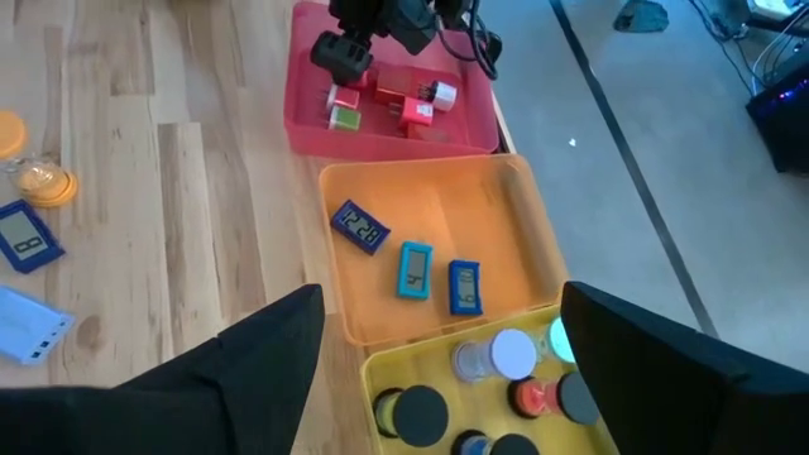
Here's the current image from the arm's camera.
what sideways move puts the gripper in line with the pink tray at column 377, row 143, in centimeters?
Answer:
left by 5.1 cm
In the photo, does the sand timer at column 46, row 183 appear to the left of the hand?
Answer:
yes
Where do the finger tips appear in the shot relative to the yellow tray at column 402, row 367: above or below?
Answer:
above
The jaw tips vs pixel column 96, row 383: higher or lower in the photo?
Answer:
higher
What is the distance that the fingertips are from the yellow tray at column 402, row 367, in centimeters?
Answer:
34.9 cm
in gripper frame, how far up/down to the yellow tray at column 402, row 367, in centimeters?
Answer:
down by 23.5 cm
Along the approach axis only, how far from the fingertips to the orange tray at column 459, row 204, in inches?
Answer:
16.1 in
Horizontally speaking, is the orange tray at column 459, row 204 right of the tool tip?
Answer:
yes
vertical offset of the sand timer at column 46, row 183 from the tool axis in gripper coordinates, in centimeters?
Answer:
down by 3.8 cm
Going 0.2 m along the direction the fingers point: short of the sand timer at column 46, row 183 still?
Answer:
yes
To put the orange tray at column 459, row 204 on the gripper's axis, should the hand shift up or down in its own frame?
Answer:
down
